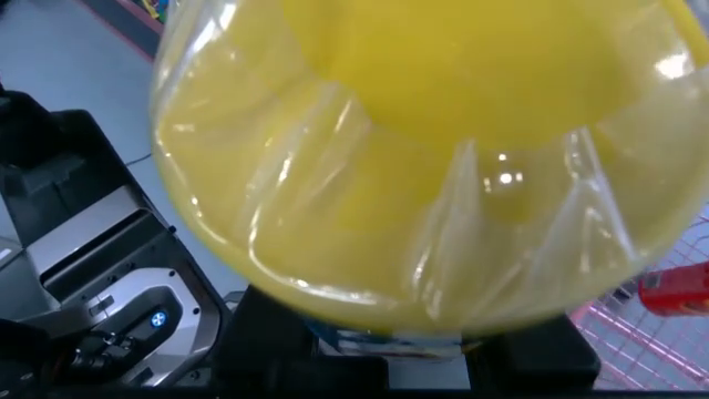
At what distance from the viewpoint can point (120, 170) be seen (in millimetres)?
519

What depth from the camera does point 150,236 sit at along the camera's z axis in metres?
0.476

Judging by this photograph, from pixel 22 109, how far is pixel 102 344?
1.093 ft

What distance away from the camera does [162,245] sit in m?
0.470

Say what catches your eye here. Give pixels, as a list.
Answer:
- yellow lid (421, 166)

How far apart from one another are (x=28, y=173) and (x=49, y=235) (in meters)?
0.116

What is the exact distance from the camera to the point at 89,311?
16.72 inches

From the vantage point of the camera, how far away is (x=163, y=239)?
0.474 metres

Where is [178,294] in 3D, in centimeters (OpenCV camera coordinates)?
(-20.5, 11.2, 43.1)

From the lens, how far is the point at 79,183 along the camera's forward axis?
504 mm

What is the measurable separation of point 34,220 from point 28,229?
14 mm

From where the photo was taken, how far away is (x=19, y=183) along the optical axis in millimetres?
506

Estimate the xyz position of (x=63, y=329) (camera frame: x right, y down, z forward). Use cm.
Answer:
(-31.6, 14.2, 40.0)

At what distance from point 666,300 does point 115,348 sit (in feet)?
2.268

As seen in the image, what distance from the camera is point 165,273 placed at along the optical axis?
17.55 inches
